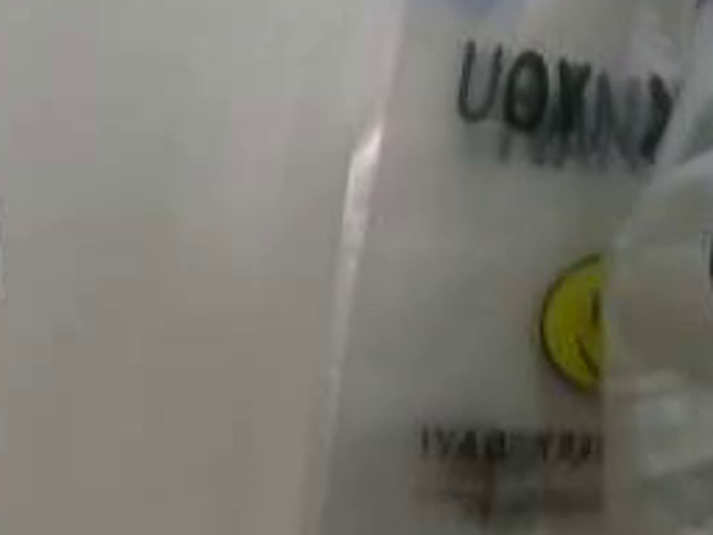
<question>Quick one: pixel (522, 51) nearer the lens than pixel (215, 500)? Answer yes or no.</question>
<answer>yes</answer>
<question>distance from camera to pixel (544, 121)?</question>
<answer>approximately 46.7 centimeters</answer>
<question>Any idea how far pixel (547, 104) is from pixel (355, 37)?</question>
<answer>approximately 10.3 centimeters</answer>
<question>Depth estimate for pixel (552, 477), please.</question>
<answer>approximately 50.8 centimeters</answer>
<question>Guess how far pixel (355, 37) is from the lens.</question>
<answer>approximately 48.7 centimeters</answer>
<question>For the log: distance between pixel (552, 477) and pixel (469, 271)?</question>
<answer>approximately 10.5 centimeters</answer>
